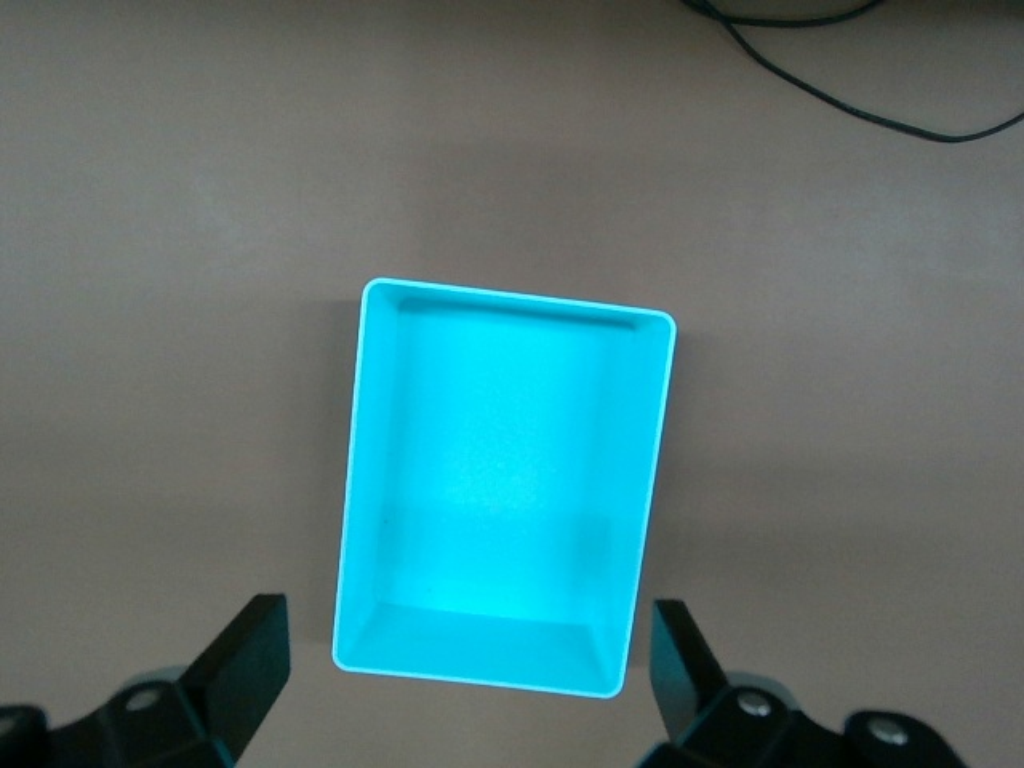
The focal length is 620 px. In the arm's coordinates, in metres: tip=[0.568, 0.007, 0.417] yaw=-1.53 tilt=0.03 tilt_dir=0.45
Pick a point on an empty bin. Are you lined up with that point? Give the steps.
Empty bin: at (354, 479)
Where the gripper would land: (505, 410)
Offset right in the image ≈ -0.120 m
Offset up in the image ≈ -0.042 m
Image right, in the arm's axes = (cos(yaw), sin(yaw)) = (cos(-1.53), sin(-1.53)) = (0.041, -0.999)
Image up, in the arm's axes = (-sin(yaw), cos(yaw)) = (0.999, 0.041)
Move = offset right × image right + offset up × image up = -0.120 × (0.041, -0.999) + (-0.042) × (0.999, 0.041) = (-0.047, 0.118) m
Target = tip + move = (0.568, 0.007) + (-0.047, 0.118) = (0.521, 0.125) m
Length of the move = √((-0.047)² + 0.118²) = 0.127 m
Lined up (within 0.02 m)? 0.127 ≥ 0.02, so no
